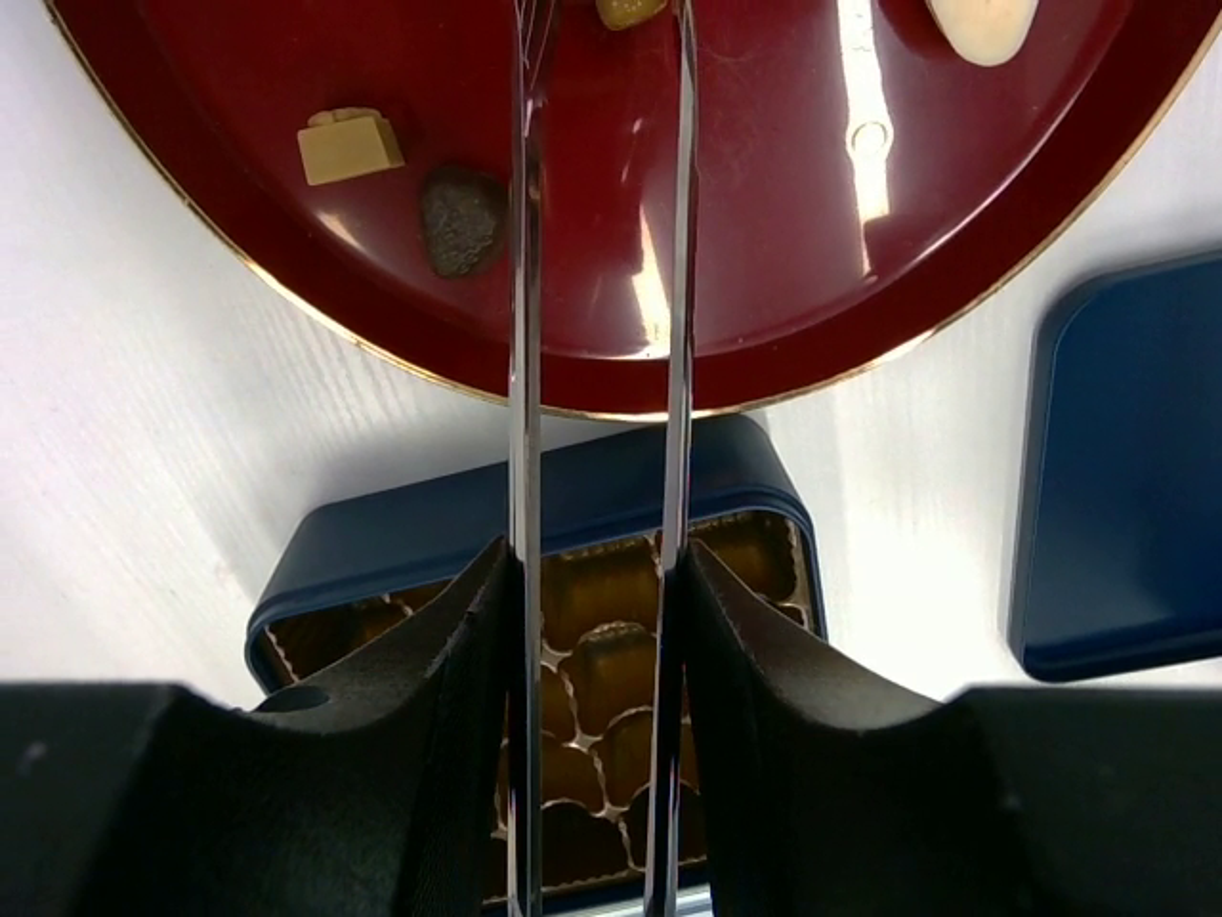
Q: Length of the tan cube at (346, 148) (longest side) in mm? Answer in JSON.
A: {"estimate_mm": 25}
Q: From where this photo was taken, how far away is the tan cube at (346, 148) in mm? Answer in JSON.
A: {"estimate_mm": 197}
